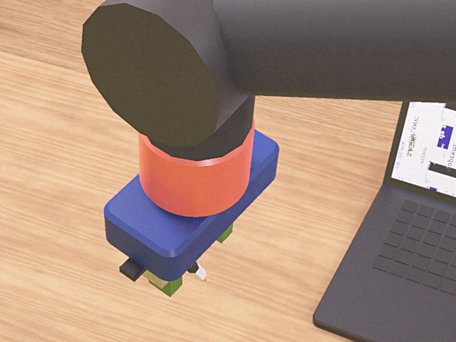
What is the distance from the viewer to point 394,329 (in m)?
0.986

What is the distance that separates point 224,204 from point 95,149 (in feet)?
2.103

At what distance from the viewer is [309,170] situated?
117.3 centimetres

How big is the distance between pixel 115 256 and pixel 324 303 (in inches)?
9.50

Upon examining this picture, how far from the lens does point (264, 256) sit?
3.534ft

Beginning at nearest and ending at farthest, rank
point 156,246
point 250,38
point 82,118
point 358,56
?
1. point 358,56
2. point 250,38
3. point 156,246
4. point 82,118

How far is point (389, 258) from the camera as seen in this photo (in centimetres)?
105.3

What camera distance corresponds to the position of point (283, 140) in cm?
121.3

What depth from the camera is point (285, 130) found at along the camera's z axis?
4.024 ft

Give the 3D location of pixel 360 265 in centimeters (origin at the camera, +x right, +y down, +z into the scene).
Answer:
(14.3, 10.2, 104.8)

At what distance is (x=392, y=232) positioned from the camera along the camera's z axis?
42.55 inches

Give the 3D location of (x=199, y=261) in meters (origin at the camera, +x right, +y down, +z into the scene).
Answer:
(-0.032, 0.100, 1.076)

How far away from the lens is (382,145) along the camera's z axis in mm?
2344

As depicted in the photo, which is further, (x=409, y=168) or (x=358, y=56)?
(x=409, y=168)

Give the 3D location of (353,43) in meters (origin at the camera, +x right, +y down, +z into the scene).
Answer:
(0.056, -0.056, 0.430)

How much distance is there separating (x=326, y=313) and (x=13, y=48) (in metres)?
1.872

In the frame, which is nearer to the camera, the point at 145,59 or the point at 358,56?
the point at 358,56

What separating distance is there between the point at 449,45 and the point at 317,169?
77.2 centimetres

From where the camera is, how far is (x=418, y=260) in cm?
104.9

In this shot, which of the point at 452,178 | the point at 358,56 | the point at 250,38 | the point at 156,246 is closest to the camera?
the point at 358,56

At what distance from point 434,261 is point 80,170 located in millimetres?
438

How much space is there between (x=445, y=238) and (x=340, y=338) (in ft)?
0.576
